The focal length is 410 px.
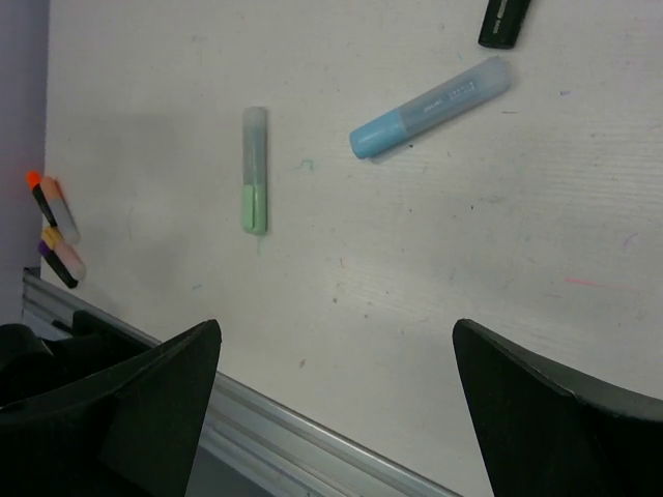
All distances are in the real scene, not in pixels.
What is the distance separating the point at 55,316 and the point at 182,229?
0.358 metres

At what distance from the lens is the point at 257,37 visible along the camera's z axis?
382mm

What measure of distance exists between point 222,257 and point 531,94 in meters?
0.314

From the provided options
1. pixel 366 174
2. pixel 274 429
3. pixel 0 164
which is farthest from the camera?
pixel 0 164

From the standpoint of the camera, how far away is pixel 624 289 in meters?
0.235

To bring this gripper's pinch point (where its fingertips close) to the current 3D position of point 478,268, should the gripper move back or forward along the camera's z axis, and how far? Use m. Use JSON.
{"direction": "forward", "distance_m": 0.132}

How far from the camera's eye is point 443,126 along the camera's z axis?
0.949ft

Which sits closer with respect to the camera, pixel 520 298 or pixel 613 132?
pixel 613 132

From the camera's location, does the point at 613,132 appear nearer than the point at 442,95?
Yes

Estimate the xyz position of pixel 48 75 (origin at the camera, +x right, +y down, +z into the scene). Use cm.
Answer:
(-45.7, -28.2, 63.1)

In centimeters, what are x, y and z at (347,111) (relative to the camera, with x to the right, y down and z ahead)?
(0.6, -11.7, 33.2)

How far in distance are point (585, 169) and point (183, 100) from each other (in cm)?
39.8

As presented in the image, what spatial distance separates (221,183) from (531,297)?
0.309 meters

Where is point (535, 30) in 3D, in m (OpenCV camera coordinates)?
(0.123, -0.141, 0.253)

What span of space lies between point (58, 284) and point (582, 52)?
73.6 centimetres

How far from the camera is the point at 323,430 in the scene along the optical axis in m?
0.360

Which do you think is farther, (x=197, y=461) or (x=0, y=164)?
(x=0, y=164)

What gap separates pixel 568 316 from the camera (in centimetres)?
25.2

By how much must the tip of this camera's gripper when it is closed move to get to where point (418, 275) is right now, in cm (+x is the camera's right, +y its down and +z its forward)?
(6.0, -0.2, 15.6)

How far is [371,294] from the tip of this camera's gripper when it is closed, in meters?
0.182

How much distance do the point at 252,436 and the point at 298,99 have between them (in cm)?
32.8

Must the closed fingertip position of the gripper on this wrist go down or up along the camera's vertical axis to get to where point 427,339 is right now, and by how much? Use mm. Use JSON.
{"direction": "down", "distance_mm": 45}

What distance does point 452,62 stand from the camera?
283mm

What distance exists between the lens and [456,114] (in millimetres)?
279

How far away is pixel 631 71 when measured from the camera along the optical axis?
8.98 inches

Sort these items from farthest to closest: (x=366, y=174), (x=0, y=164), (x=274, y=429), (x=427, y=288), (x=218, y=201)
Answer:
(x=0, y=164) > (x=218, y=201) > (x=274, y=429) > (x=366, y=174) > (x=427, y=288)

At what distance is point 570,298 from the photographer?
250mm
